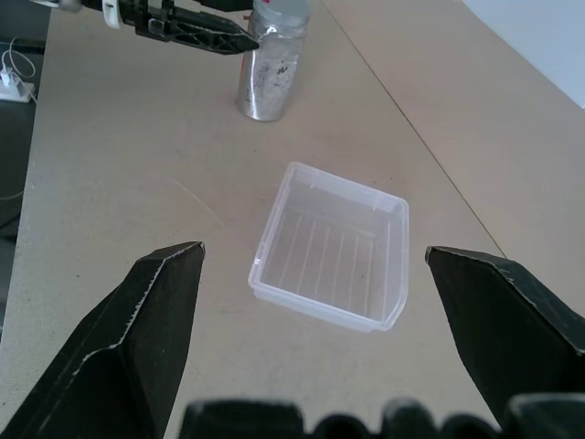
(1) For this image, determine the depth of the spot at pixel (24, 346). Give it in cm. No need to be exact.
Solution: The camera sees the spot at pixel (24, 346) at a depth of 20 cm.
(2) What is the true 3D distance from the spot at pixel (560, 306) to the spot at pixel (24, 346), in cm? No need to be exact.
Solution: Between the spot at pixel (560, 306) and the spot at pixel (24, 346), the distance is 25 cm.
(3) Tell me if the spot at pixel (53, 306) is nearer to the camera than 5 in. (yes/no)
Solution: no
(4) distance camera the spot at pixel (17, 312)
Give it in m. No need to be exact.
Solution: Seen from the camera, the spot at pixel (17, 312) lies at a depth of 0.21 m.
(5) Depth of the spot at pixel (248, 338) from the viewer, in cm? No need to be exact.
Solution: From where the picture was taken, the spot at pixel (248, 338) is about 24 cm away.
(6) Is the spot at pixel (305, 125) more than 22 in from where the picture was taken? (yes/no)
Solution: no
